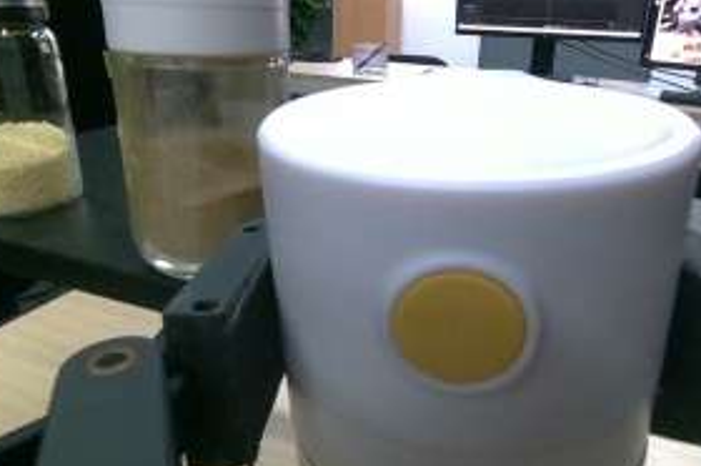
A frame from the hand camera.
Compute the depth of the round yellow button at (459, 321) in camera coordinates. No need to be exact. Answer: roughly 6 centimeters
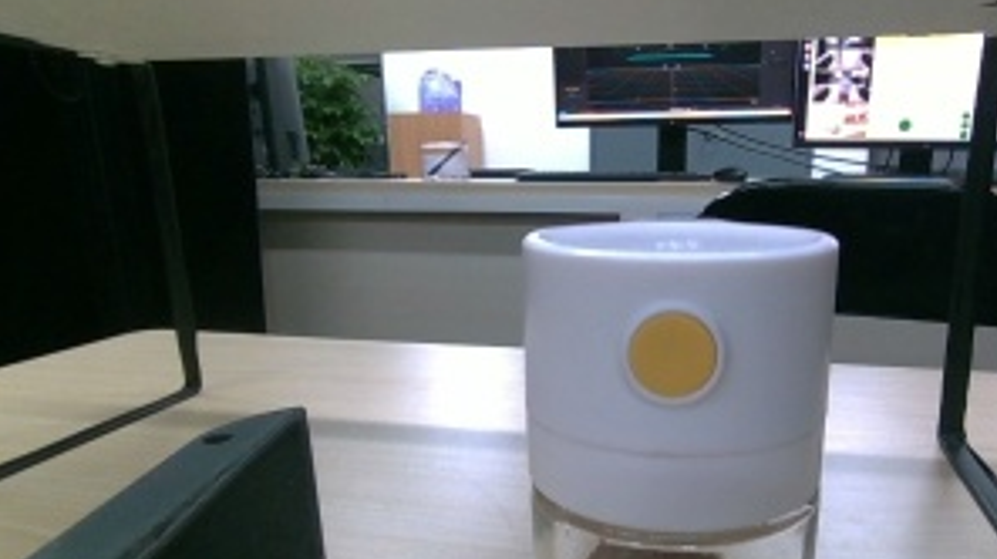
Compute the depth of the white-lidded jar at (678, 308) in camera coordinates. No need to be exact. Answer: roughly 12 centimeters
